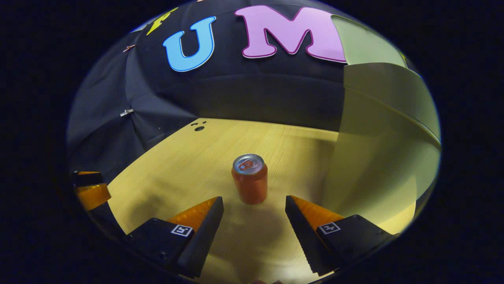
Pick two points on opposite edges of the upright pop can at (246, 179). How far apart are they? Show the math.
Actual size ~ 5.8 cm
Edge pixels: (233, 179), (267, 179)
Size in the image = 267 - 233 = 34 px
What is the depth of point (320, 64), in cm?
25.8
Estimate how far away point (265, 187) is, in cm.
23.2
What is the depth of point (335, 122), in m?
0.417
